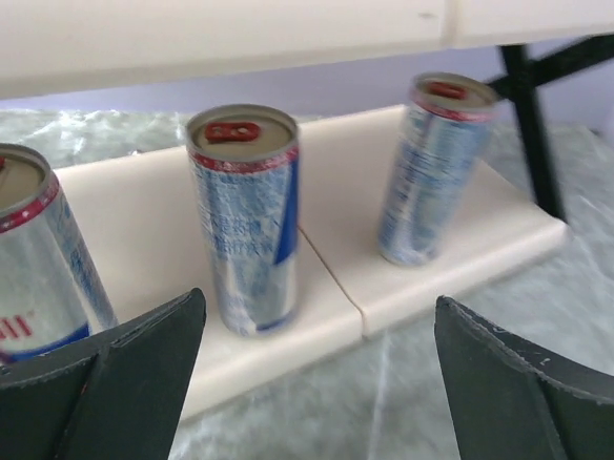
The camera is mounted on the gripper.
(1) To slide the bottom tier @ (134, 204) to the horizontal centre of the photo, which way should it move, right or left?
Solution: right
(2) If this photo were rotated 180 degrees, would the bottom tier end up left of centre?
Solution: no
